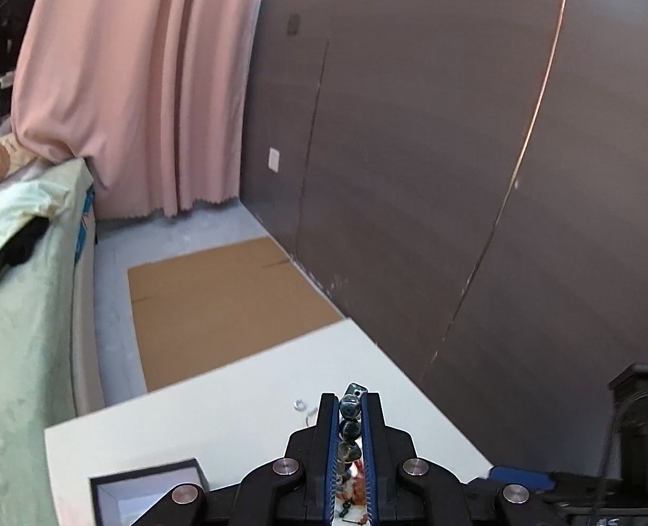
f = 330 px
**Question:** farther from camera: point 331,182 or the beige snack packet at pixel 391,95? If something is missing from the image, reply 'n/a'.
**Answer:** n/a

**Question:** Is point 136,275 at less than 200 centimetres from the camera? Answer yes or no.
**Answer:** yes

